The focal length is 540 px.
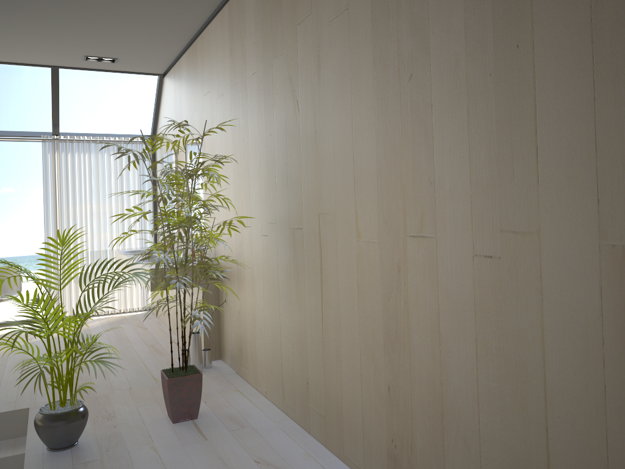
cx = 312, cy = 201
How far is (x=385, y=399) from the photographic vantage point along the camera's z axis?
221 cm

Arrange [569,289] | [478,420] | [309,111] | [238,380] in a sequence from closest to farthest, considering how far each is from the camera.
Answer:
[569,289] < [478,420] < [309,111] < [238,380]

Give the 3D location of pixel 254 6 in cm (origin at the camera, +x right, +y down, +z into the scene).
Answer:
(-37, -125, 345)

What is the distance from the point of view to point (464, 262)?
1.77 meters

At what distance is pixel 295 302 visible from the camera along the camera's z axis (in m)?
3.00

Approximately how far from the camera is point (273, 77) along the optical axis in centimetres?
321

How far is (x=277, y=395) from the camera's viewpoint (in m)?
3.27

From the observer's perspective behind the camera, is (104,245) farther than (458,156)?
Yes

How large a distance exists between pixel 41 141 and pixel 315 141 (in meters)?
4.52

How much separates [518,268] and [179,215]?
2078 mm

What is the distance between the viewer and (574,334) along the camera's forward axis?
1.41 metres

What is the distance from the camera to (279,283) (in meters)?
3.20

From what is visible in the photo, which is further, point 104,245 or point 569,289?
point 104,245

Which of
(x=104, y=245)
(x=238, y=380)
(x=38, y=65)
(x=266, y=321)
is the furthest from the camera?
(x=104, y=245)

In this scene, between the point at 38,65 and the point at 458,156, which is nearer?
the point at 458,156

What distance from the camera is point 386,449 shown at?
2.21 metres

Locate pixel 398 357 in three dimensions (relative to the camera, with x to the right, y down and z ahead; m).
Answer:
(0.34, 0.61, 2.12)

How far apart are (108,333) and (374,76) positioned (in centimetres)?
437

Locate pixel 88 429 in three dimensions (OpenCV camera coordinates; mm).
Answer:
(-1255, 1273, 3032)

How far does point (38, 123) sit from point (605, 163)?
16.5 m

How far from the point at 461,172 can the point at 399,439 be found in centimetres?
110

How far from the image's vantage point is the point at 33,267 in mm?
15196

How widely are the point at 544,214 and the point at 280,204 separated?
1867 mm
